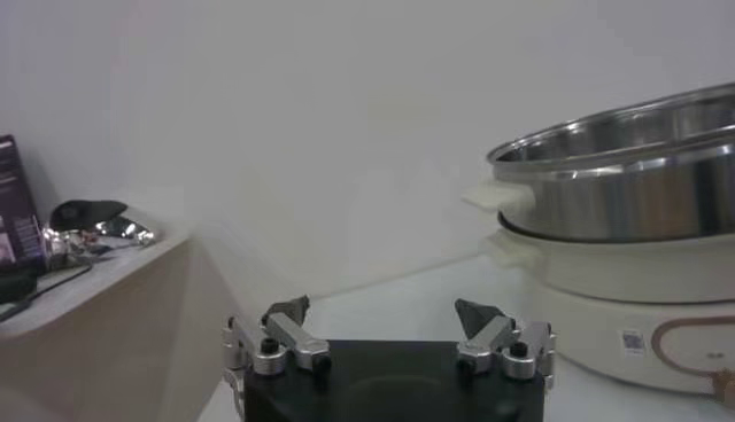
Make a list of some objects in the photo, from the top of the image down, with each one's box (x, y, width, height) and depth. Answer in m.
shiny silver object: [488, 84, 247, 158], 0.269 m
white electric cooker: [465, 84, 270, 322], 0.294 m
black box: [0, 135, 45, 139], 0.705 m
shiny silver object: [42, 206, 120, 63], 0.666 m

